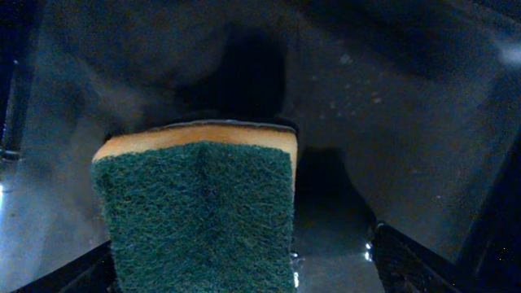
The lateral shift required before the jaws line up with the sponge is eighteen millimetres to the left.
